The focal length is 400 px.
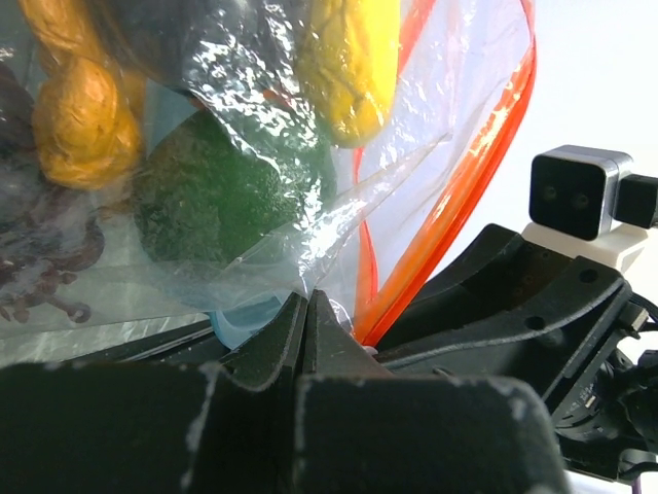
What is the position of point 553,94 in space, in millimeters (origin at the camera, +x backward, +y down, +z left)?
(-718, -280, -407)

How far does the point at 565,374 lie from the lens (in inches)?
6.63

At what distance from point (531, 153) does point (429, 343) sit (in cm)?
69.3

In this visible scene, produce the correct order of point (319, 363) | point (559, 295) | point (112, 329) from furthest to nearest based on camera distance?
point (112, 329)
point (559, 295)
point (319, 363)

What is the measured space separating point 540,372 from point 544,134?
2.234 ft

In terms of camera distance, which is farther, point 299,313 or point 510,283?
point 510,283

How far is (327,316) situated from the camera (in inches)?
4.45

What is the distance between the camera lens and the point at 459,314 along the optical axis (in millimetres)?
197

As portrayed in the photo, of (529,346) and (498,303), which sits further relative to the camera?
(498,303)

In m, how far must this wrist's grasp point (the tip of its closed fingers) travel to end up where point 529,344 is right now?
0.097

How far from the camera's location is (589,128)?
27.72 inches

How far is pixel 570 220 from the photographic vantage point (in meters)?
0.212

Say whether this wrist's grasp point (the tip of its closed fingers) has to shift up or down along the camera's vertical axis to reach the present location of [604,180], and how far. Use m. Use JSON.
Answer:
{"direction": "up", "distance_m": 0.051}

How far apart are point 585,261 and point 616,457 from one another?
15.4cm

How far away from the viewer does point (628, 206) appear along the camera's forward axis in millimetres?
194

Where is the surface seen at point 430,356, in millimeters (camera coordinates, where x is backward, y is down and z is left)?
(-151, 40, -39)

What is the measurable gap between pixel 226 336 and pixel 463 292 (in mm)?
139

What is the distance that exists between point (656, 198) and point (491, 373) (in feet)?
0.385

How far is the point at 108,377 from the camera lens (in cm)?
3.3

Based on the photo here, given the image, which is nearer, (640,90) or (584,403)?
(584,403)

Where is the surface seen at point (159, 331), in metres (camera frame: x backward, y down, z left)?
(-0.319, 0.065, 0.133)

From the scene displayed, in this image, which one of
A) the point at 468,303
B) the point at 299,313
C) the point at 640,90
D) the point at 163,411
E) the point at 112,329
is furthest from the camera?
the point at 640,90

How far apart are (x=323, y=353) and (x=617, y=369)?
0.213m

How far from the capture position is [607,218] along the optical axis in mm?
199

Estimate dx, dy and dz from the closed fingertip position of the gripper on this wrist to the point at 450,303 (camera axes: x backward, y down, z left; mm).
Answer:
(-44, 8, -65)

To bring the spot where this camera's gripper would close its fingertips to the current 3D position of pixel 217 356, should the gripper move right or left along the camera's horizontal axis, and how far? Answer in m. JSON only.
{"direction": "left", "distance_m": 0.108}

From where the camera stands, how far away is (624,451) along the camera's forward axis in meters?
0.243
